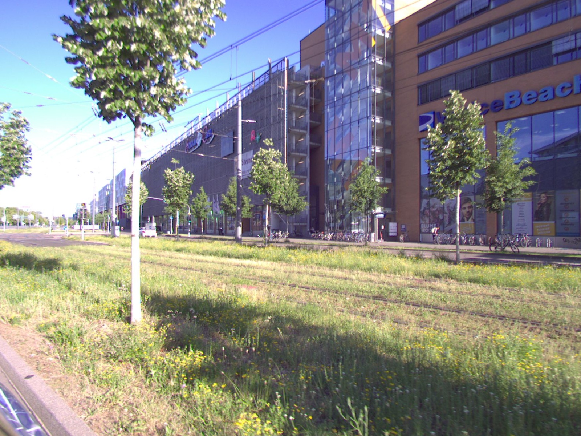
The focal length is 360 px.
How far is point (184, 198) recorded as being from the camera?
29.1m

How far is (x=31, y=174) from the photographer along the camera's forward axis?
1324 centimetres

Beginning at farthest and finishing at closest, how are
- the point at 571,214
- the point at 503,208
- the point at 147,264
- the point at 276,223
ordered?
the point at 276,223 > the point at 571,214 > the point at 503,208 > the point at 147,264

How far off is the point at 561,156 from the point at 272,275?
27.3 meters

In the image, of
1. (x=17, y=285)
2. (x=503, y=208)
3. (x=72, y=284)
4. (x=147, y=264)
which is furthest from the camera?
(x=503, y=208)

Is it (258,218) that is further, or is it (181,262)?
(258,218)

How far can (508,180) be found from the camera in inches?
865

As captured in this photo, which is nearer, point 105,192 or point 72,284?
point 72,284

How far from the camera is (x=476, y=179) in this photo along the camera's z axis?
13580 mm

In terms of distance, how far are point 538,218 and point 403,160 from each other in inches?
543

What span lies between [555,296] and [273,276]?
7380 millimetres

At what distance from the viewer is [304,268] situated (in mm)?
13547

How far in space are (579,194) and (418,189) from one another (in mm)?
13322

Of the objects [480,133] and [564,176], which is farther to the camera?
[564,176]

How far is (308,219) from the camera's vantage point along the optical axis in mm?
49356

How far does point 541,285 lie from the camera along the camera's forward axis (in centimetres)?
942

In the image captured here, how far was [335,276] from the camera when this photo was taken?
37.8ft

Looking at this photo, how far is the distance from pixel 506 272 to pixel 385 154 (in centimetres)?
3016

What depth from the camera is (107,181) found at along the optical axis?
149 ft

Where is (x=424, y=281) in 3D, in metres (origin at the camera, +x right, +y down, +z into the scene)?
(3.90, 1.78, 10.51)

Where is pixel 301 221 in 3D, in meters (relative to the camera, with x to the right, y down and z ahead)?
(1.56, 0.44, 50.25)

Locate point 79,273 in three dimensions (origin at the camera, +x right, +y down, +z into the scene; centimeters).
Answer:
(-617, 157, 1062)

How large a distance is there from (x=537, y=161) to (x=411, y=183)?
11.5 meters
